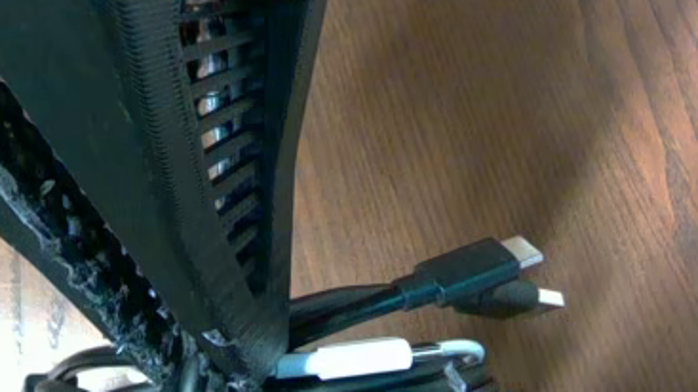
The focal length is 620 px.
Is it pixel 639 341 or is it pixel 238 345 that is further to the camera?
pixel 639 341

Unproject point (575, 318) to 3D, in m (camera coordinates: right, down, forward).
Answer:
(0.088, 0.048, 0.247)

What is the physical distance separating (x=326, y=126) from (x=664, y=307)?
153mm

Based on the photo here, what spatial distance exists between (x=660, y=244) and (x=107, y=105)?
0.25 metres

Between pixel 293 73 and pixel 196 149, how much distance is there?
0.03m

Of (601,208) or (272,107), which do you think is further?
(601,208)

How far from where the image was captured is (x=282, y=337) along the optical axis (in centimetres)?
10.9

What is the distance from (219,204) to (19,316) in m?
0.19

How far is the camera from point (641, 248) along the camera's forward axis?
0.849ft

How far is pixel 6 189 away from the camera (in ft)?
0.24

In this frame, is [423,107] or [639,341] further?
[423,107]

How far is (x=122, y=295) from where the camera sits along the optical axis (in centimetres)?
9.0

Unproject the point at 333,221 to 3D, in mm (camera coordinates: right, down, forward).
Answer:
(-7, 11, 253)

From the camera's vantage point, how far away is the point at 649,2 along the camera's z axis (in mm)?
298

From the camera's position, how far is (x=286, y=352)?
0.12 m

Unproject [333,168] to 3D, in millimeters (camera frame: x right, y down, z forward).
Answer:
(-7, -11, 260)

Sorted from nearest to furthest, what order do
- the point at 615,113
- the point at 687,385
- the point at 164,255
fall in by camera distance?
the point at 164,255
the point at 687,385
the point at 615,113

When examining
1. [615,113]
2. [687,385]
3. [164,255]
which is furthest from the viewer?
[615,113]

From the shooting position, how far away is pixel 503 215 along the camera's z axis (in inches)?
10.20

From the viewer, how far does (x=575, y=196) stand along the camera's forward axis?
26.4 centimetres

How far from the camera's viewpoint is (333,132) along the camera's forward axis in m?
0.27

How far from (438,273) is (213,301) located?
0.06 metres

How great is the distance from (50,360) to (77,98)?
0.21 metres
